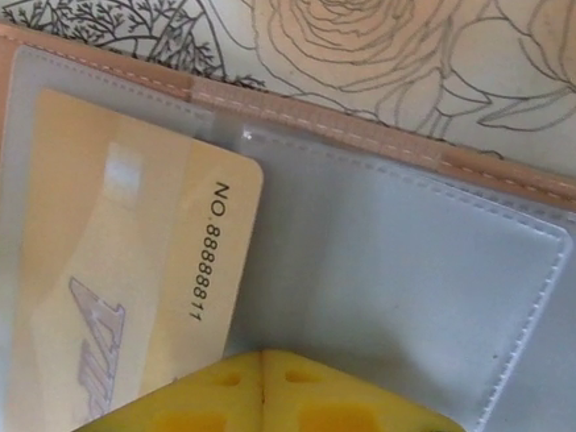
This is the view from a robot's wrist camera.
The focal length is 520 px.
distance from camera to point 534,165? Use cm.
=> Roughly 8.0 cm
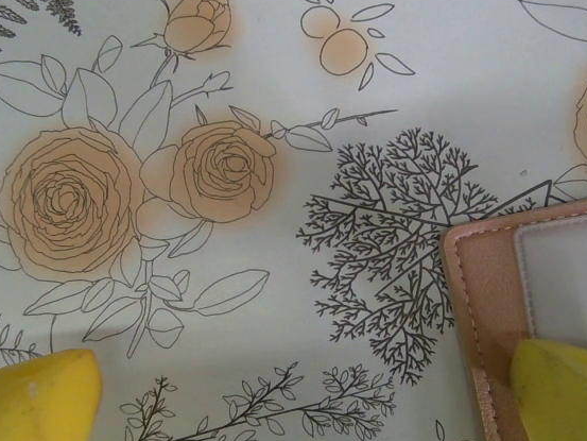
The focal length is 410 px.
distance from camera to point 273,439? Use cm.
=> Roughly 10.1 cm
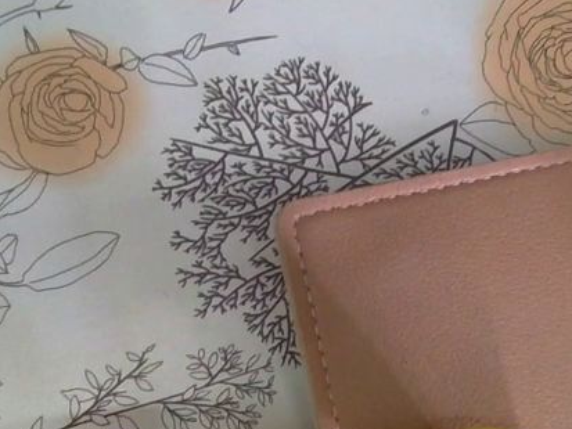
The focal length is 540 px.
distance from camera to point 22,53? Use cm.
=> Roughly 11.2 cm
